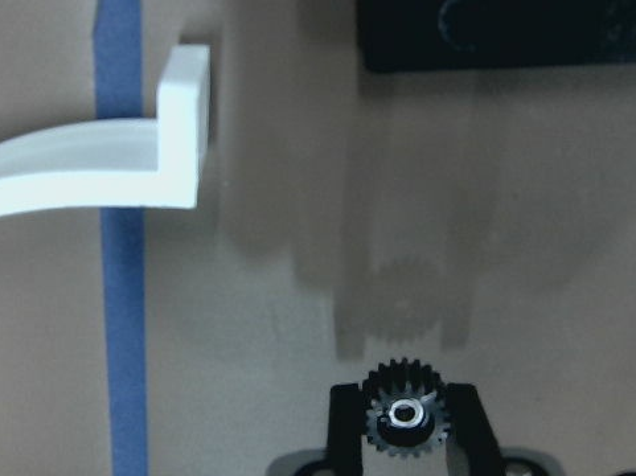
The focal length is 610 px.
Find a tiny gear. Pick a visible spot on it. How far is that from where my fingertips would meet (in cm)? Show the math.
Where the fingertips would meet: pixel (402, 423), depth ≈ 16.0 cm
Tiny gear: pixel (402, 393), depth ≈ 14.9 cm
Ahead = object depth - fingertip depth = 14.9 - 16.0 = -1.1 cm
Right of the fingertips ≈ -0.1 cm
Down from the fingertips ≈ -1.1 cm
Total distance = √(ahead² + right² + down²) = √((-1.1)² + (-0.1)² + (-1.1)²) = 1.6 cm
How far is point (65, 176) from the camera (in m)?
0.115
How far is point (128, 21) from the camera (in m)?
0.128
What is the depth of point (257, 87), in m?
0.136
